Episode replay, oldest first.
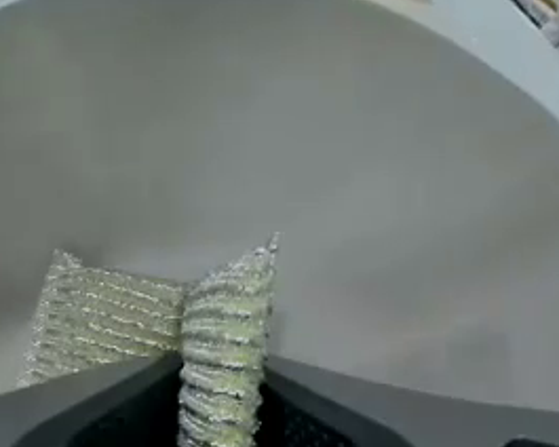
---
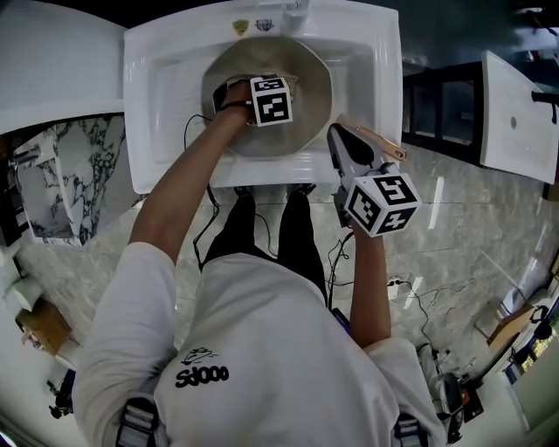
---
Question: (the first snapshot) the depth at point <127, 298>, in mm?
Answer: 112 millimetres.

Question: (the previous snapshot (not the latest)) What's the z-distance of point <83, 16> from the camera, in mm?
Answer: 75 millimetres.

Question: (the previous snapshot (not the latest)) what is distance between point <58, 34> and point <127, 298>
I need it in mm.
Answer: 99 millimetres.

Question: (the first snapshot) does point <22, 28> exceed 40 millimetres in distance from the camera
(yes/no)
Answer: Yes.

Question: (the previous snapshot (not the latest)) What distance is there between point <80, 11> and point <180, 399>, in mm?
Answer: 129 millimetres.

